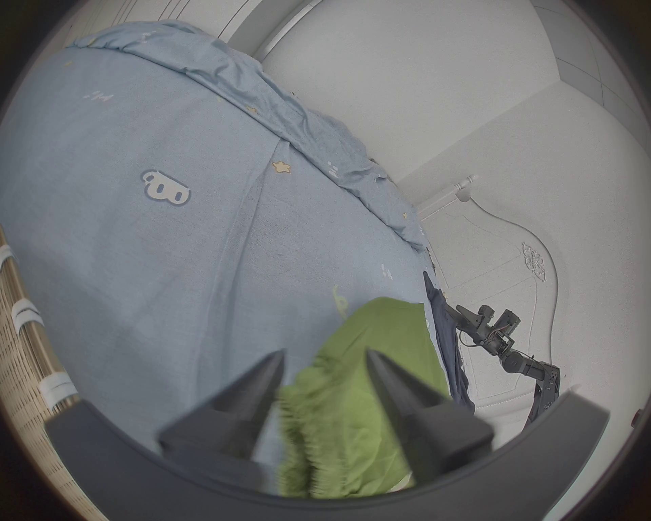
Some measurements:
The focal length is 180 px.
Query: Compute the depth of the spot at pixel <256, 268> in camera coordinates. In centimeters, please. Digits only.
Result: 15.9
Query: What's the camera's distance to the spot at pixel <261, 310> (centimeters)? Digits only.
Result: 14.4
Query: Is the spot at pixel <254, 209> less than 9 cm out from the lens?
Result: no
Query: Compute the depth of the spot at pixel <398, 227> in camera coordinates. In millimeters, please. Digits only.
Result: 620
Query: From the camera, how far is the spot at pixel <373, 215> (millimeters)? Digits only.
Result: 526
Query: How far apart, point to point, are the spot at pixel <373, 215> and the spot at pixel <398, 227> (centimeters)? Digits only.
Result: 15.7
